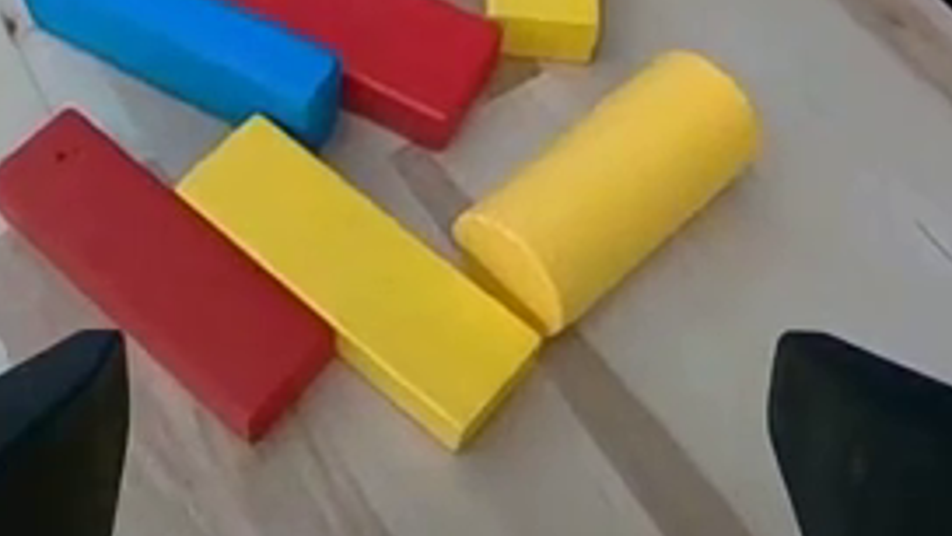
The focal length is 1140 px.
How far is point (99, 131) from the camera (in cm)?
23.4
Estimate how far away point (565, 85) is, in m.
0.260
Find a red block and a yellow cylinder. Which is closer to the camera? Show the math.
Red block: pixel (407, 40), depth ≈ 24.8 cm
Yellow cylinder: pixel (642, 162), depth ≈ 22.0 cm
Depths: 22.0 < 24.8
Closer: yellow cylinder
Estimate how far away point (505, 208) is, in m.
0.214
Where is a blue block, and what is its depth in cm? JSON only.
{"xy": [145, 19], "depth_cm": 23.9}
